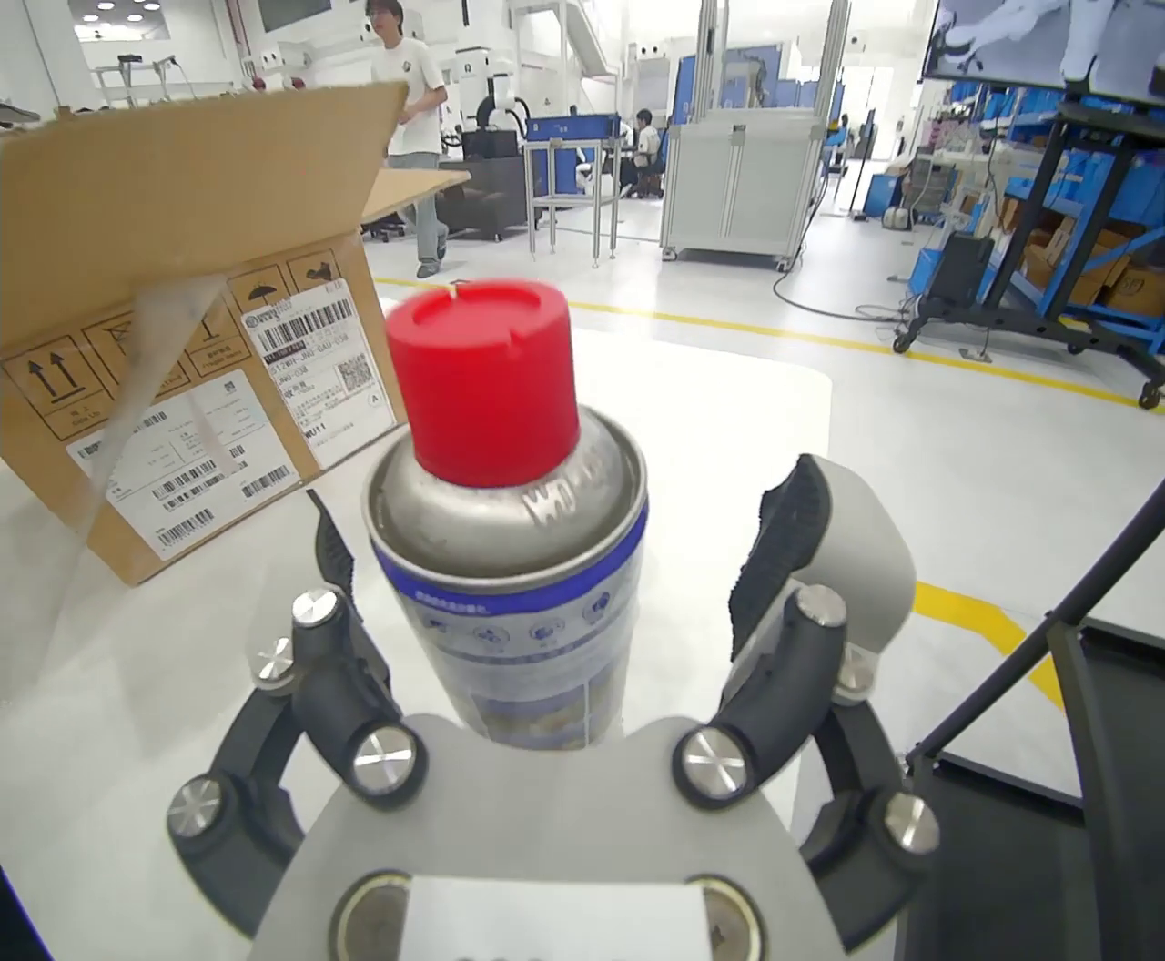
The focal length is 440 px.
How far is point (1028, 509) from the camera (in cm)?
109.8
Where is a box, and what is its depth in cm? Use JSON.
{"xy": [192, 308], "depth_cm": 23.5}
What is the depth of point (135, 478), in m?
0.249
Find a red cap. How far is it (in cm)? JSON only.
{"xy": [483, 361], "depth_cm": 6.5}
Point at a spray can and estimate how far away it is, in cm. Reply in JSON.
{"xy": [507, 501], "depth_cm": 8.0}
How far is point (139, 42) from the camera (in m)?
4.478
